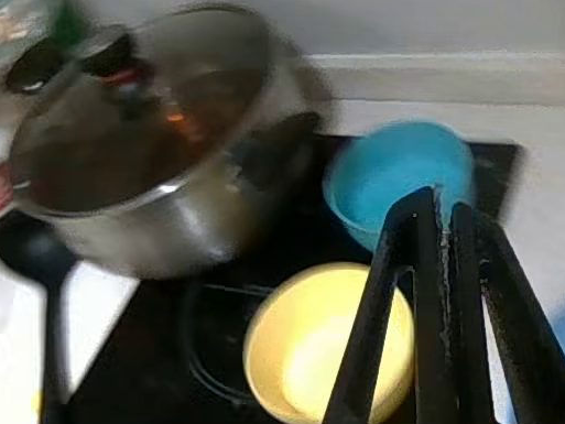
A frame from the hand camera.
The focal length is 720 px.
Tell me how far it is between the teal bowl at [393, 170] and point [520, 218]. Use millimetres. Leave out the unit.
117
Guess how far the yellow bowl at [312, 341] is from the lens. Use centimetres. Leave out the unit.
53.3
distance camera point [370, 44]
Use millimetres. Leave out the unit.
685
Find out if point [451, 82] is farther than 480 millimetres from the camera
yes
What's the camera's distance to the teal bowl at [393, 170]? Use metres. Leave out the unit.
0.596
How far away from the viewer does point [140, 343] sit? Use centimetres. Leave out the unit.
61.3
